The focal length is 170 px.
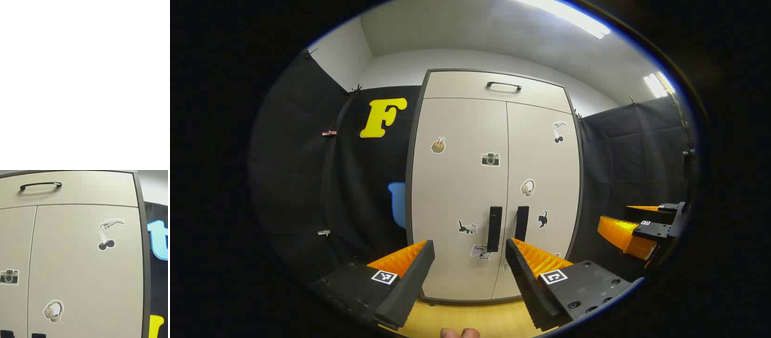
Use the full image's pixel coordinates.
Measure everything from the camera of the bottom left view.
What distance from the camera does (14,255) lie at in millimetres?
434

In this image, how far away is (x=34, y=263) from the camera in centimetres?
42.6

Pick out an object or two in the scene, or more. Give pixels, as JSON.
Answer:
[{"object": "dark bar handle", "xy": [40, 184]}, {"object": "pale shoe cabinet", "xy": [43, 306]}]

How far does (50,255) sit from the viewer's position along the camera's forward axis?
1.420ft

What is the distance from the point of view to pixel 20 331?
0.36m

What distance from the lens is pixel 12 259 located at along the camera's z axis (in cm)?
43.1

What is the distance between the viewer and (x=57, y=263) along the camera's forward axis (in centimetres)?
42.5
